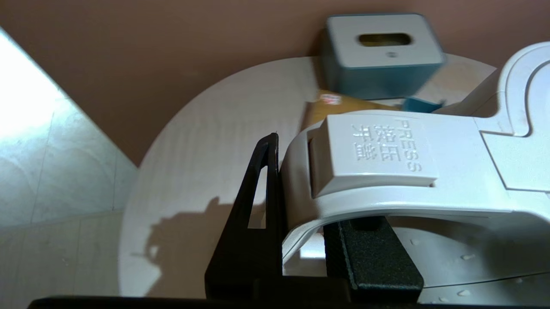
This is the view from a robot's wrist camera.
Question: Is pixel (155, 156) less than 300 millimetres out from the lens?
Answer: no

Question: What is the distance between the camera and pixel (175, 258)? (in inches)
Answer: It's 14.7 inches away.

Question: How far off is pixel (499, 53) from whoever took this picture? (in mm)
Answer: 625 millimetres.

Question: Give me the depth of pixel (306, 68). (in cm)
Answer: It's roughly 53.2 centimetres from the lens.

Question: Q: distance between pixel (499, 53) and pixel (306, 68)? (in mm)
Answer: About 462 millimetres.

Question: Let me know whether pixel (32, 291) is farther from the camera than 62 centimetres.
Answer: yes

